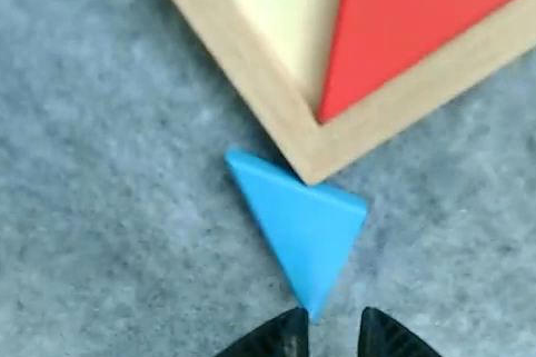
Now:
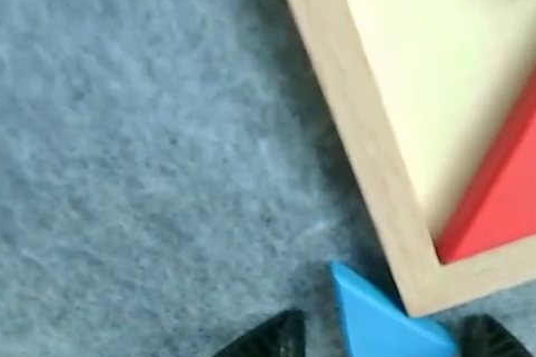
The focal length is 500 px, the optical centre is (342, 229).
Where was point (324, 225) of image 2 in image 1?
[209, 113]
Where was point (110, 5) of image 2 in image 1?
out of view
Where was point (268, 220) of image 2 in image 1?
[163, 122]
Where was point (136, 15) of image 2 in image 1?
out of view
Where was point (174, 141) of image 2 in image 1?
[57, 63]
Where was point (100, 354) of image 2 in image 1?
[66, 280]
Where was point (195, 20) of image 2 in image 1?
out of view
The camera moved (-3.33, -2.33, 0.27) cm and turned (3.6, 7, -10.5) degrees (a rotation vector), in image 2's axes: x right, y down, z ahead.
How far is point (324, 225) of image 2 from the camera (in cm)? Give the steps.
In image 1: (209, 113)
Lens distortion: small
With the camera's turn undone = (209, 113) rotated by (-3.6, -7, 10.5) degrees = (165, 113)
Shift in x = 165 - 324 = -159 px
Pixels from centre = 165 - 342 = -177 px
Depth = (focal length · move right - pixels from centre · move ahead) / shift = (500 · (-3.33) - (-177) · 0.27) / (-159) = (-1665 - (-47.79)) / (-159) = -1617.21 / (-159) = 10.2 cm
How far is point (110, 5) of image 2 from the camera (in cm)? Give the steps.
In image 1: out of view, so can't triangulate
Depth by eye ≈ 8.9 cm
